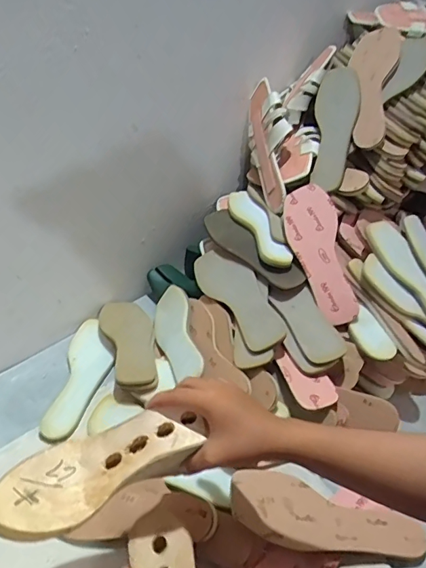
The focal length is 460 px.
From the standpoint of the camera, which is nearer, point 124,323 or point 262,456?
point 262,456

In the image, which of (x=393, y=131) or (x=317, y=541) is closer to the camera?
(x=317, y=541)

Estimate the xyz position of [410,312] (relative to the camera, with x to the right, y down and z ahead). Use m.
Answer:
(0.304, 0.043, 0.702)

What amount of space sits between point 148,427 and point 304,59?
2.685 feet

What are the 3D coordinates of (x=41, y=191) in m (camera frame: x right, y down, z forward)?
(-0.254, -0.137, 0.673)

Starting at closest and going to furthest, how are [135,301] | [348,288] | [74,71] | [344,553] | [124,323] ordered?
[344,553]
[74,71]
[348,288]
[124,323]
[135,301]

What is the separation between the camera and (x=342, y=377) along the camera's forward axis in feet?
2.081

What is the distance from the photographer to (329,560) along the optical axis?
20.43 inches

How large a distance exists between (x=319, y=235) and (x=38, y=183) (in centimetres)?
42.8

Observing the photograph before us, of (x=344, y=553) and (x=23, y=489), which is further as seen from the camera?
(x=344, y=553)

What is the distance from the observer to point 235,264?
75.2cm

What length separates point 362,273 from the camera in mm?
699

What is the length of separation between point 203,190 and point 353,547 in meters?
0.625

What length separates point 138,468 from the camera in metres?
0.442

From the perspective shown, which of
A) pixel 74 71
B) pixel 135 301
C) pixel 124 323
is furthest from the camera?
pixel 135 301

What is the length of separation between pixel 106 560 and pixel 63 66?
0.620m

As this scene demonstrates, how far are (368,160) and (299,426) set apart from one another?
493 mm

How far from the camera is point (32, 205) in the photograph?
67.2 centimetres

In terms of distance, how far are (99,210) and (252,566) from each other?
558 millimetres

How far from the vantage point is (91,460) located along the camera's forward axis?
18.05 inches

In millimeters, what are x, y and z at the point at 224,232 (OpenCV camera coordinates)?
(21, -89, 794)

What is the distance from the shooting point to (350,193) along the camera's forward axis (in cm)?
72.8

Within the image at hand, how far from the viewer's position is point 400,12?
2.236 feet
